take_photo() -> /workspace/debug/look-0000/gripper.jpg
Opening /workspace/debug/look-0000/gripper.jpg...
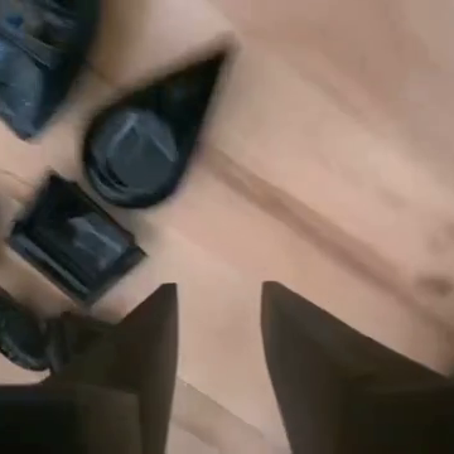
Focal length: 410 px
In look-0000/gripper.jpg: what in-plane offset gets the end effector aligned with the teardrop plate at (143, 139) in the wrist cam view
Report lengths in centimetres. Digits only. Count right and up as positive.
[-2.8, +3.1]
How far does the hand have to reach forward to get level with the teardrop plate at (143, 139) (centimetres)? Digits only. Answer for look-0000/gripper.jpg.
7.9
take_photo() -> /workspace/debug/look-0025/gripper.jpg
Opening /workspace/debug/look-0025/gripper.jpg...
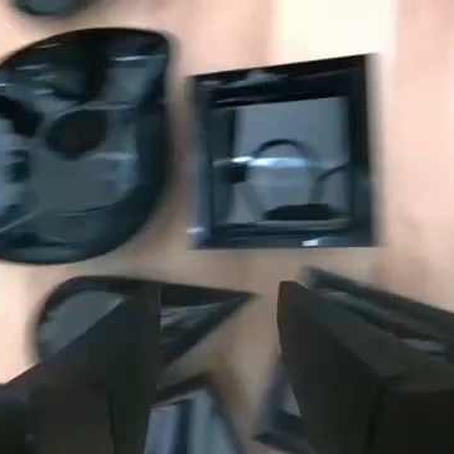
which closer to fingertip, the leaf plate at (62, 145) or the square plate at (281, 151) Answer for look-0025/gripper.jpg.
square plate
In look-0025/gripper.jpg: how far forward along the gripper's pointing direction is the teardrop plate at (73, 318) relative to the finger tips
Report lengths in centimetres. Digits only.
4.2
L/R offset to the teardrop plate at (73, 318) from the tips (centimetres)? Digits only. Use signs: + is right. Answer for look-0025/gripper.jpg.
-5.4
